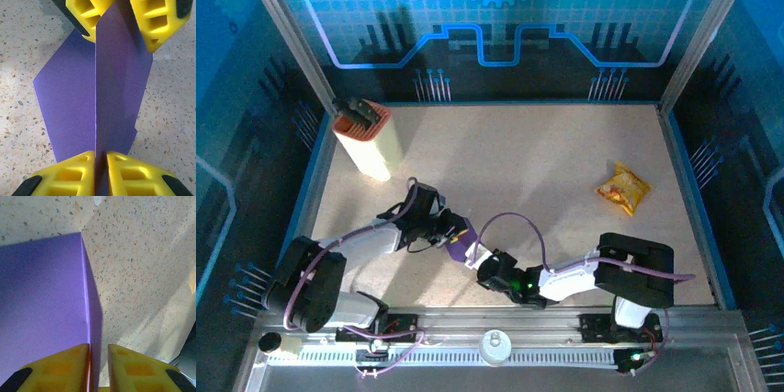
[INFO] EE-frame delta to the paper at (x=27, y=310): 47 millimetres left, then 16 millimetres up, then 18 millimetres forward
